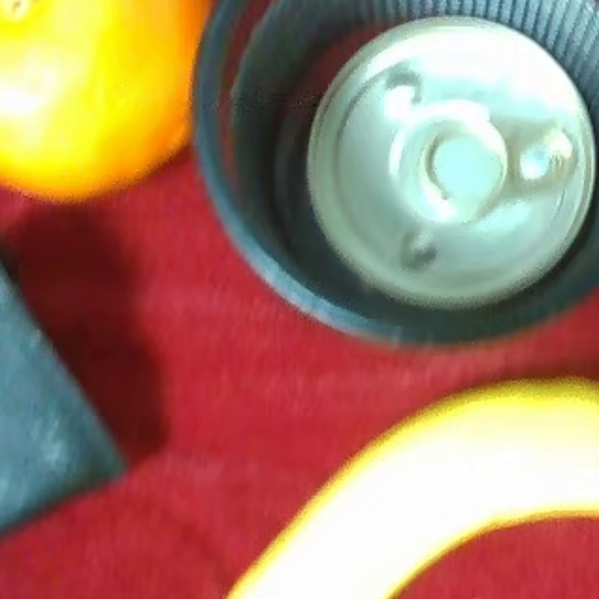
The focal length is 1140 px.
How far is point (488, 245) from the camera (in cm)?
27.5
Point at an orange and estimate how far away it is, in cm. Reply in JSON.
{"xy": [40, 51], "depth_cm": 24.9}
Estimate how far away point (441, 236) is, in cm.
27.5
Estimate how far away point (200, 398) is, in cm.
30.4
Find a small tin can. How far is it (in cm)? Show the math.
Location: (451, 151)
Opposite edges: (307, 162), (594, 162)
Apparent size = 594 - 307 = 287 px
Real size: about 6.8 cm
Depth = focal length * real size / apparent size = 1140 * 6.8 / 287 = 27.0 cm
